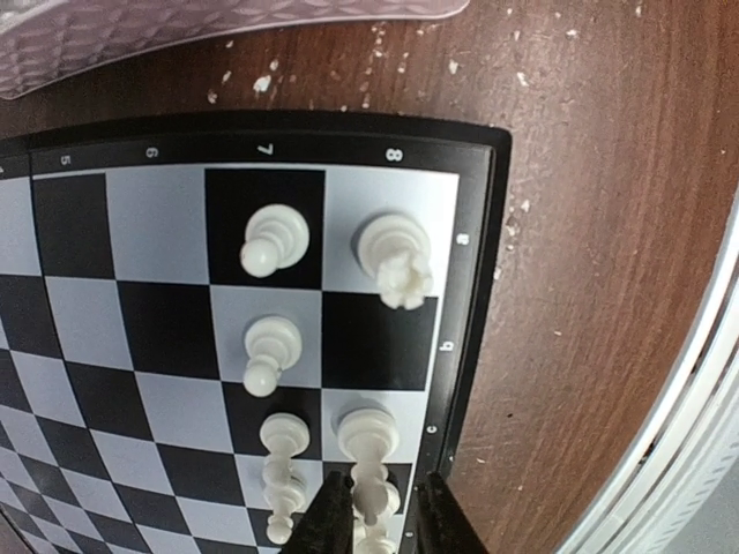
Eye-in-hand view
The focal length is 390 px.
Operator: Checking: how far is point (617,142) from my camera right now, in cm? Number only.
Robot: 10.6
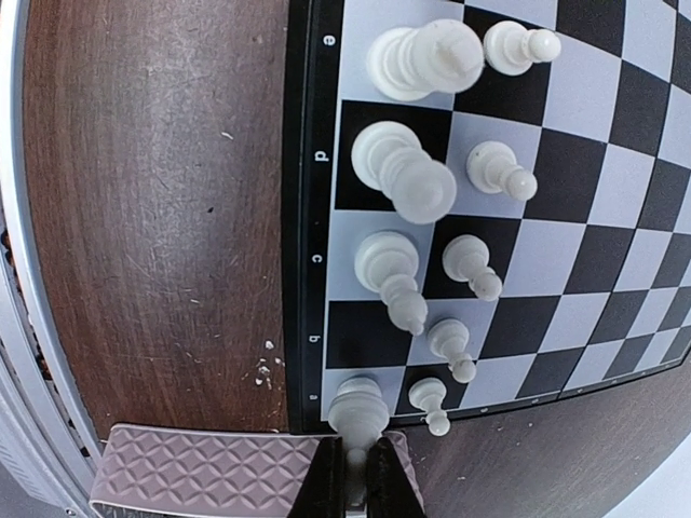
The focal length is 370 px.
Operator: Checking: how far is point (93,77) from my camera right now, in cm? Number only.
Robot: 8.9
